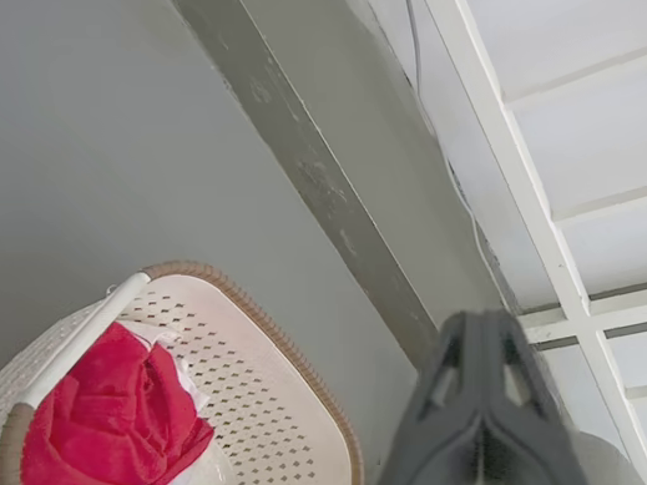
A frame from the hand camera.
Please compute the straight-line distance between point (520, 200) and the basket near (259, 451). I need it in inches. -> 19.9 inches
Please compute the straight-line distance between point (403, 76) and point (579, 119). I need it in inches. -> 12.2 inches
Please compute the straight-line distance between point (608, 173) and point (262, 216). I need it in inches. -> 25.5 inches
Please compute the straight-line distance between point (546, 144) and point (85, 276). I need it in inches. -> 31.2 inches
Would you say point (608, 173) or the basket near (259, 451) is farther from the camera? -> point (608, 173)
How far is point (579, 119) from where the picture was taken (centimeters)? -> 100.9 centimeters
